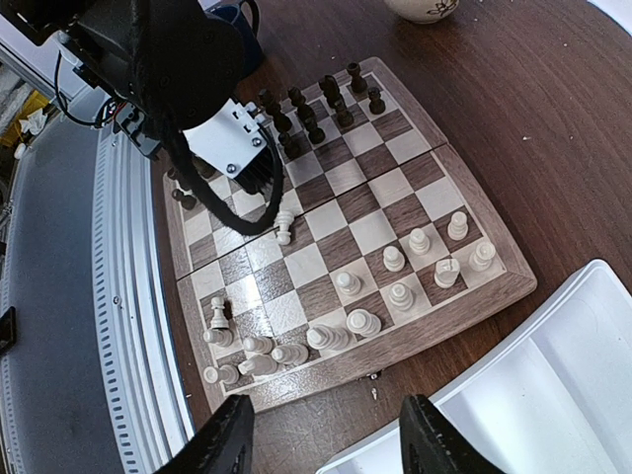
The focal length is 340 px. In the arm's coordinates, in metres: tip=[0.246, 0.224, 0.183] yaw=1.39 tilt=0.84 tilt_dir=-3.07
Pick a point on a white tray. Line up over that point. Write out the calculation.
White tray: pixel (543, 405)
Where the gripper would land: (386, 383)
Offset right in the image ≈ 0.126 m
Offset up in the image ≈ -0.034 m
Image right, in the arm's axes = (cos(yaw), sin(yaw)) = (cos(1.39), sin(1.39)) = (0.180, 0.984)
Image up, in the arm's axes = (-sin(yaw), cos(yaw)) = (-0.984, 0.180)
Move = offset right * image right + offset up * image up = 0.126 * (0.180, 0.984) + (-0.034) * (-0.984, 0.180) = (0.056, 0.118) m
Target = tip + move = (0.246, 0.224) + (0.056, 0.118) = (0.302, 0.342) m
Distance to move = sqrt(0.056^2 + 0.118^2) = 0.131 m
Lined up before the move (within 0.02 m)? 0.131 >= 0.02, so no
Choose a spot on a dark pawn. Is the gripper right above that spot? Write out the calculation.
Dark pawn: pixel (358, 83)
Where the gripper would land: (386, 383)
Offset right in the image ≈ 0.002 m
Offset up in the image ≈ 0.276 m
Image right, in the arm's axes = (cos(yaw), sin(yaw)) = (cos(1.39), sin(1.39)) = (0.180, 0.984)
Image up, in the arm's axes = (-sin(yaw), cos(yaw)) = (-0.984, 0.180)
Move = offset right * image right + offset up * image up = 0.002 * (0.180, 0.984) + 0.276 * (-0.984, 0.180) = (-0.271, 0.052) m
Target = tip + move = (0.246, 0.224) + (-0.271, 0.052) = (-0.025, 0.276) m
Distance to move = sqrt((-0.271)^2 + 0.052^2) = 0.276 m
Lined up (within 0.02 m)? 0.276 >= 0.02, so no
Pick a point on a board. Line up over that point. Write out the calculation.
Board: pixel (385, 177)
Where the gripper would land: (386, 383)
Offset right in the image ≈ 0.014 m
Offset up in the image ≈ 0.167 m
Image right, in the arm's axes = (cos(yaw), sin(yaw)) = (cos(1.39), sin(1.39)) = (0.180, 0.984)
Image up, in the arm's axes = (-sin(yaw), cos(yaw)) = (-0.984, 0.180)
Move = offset right * image right + offset up * image up = 0.014 * (0.180, 0.984) + 0.167 * (-0.984, 0.180) = (-0.162, 0.044) m
Target = tip + move = (0.246, 0.224) + (-0.162, 0.044) = (0.084, 0.268) m
Distance to move = sqrt((-0.162)^2 + 0.044^2) = 0.168 m
Lined up before the move (within 0.02 m)? 0.168 >= 0.02, so no
